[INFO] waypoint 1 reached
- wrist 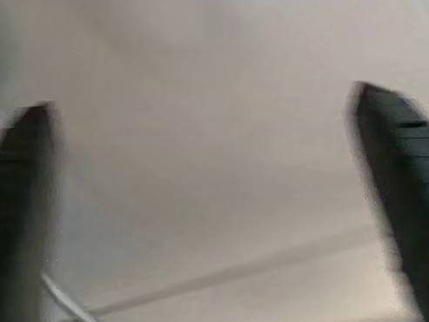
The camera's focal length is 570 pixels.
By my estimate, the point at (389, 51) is 288 mm from the camera.
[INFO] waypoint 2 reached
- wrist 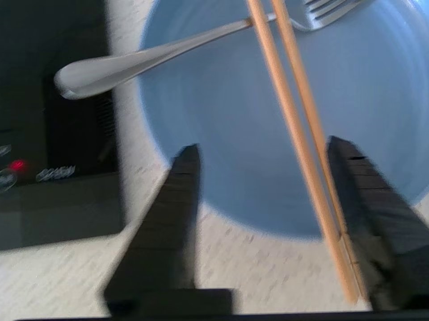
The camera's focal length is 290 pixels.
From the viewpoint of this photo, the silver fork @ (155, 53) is 184 mm away.
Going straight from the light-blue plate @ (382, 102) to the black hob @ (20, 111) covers 244 mm.
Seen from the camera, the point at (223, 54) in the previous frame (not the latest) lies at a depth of 306 mm.
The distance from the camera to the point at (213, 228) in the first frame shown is 402 mm.
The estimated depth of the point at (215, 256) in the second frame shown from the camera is 186 mm.
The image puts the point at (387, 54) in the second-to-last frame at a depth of 290 mm.
